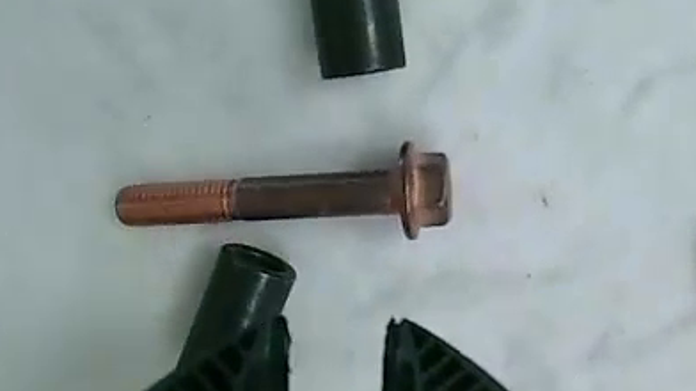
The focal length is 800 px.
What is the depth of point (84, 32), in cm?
18.3
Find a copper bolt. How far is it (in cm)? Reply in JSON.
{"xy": [283, 192], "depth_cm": 17.3}
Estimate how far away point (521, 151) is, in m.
0.17
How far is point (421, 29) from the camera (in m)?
0.17
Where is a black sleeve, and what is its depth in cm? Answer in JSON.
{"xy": [242, 295], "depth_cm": 17.2}
